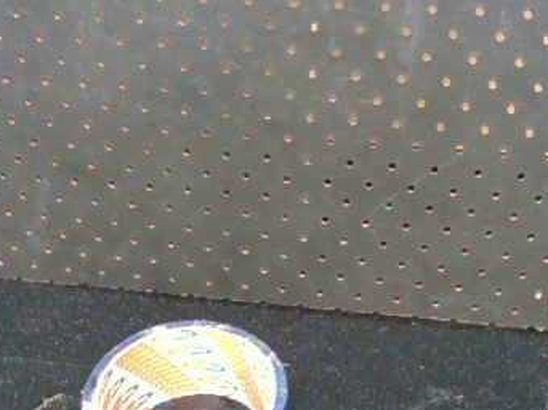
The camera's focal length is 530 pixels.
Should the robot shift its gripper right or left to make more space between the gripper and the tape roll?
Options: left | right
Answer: right
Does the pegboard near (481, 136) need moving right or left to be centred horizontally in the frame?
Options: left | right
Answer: left
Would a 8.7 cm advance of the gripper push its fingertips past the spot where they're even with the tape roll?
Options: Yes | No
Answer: No
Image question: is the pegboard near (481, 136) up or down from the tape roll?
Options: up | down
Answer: up
